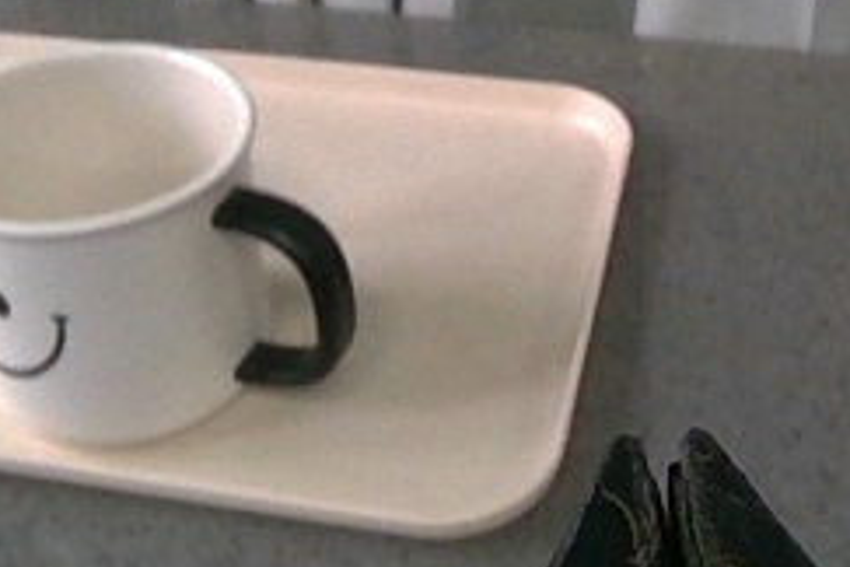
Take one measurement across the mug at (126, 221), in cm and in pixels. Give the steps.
True span ≈ 11.9 cm
Edge pixels: (63, 55), (202, 418)
Apparent span = √((202 − 63)² + (418 − 55)²) = 389 px
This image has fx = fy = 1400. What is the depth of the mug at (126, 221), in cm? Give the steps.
Distance from the camera = focal length × true span ÷ apparent span = 1400 × 11.9 ÷ 389 = 42.8 cm
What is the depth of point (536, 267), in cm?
47.9
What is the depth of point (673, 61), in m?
0.602
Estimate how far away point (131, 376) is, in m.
0.384
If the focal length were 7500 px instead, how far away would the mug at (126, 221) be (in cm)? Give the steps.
Distance from the camera = focal length × true span ÷ apparent span = 7500 × 11.9 ÷ 389 = 229.4 cm
